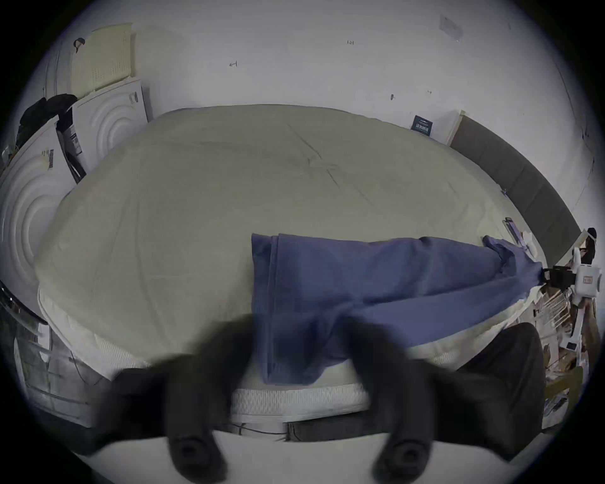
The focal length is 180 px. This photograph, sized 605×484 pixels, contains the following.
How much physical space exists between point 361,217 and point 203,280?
0.224 metres

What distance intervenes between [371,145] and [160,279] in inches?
22.90

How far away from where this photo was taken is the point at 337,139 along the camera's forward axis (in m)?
0.447

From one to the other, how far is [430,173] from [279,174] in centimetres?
45.6

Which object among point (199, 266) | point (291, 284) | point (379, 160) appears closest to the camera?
point (291, 284)

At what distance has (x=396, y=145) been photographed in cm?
52.8

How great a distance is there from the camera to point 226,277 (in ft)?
0.572

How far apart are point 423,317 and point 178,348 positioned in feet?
0.792

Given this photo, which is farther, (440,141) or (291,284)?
(440,141)

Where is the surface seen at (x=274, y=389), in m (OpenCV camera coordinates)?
(-0.022, 0.118, 0.110)

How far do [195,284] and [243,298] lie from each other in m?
0.056

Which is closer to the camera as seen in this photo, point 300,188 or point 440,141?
point 300,188

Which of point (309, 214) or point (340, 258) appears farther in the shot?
point (309, 214)

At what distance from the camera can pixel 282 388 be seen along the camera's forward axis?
0.366 ft

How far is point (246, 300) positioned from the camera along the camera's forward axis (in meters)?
0.164

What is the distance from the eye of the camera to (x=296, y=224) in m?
0.228

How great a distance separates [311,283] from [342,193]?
0.609ft

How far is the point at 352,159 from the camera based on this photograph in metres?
0.368

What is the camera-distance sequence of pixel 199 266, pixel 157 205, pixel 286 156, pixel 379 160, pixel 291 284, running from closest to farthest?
pixel 291 284
pixel 199 266
pixel 157 205
pixel 286 156
pixel 379 160

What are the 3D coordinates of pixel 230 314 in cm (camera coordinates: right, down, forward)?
(-6.9, 6.8, 15.3)

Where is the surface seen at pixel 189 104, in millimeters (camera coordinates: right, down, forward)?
(-711, -869, 749)

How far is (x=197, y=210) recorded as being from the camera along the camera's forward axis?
22.2 centimetres

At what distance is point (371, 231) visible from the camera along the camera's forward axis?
239mm
